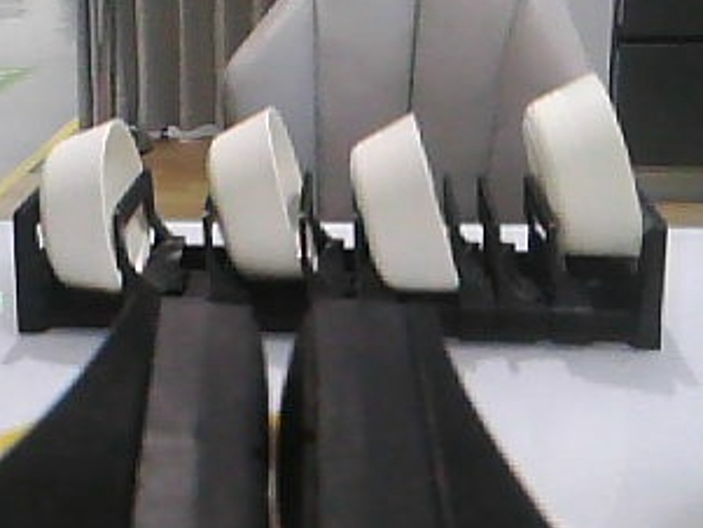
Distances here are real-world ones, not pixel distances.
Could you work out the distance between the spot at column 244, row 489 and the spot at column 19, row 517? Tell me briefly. Just about 17 mm.
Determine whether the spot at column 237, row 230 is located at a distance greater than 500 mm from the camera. yes
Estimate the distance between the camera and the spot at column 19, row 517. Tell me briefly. It's 80 mm away.
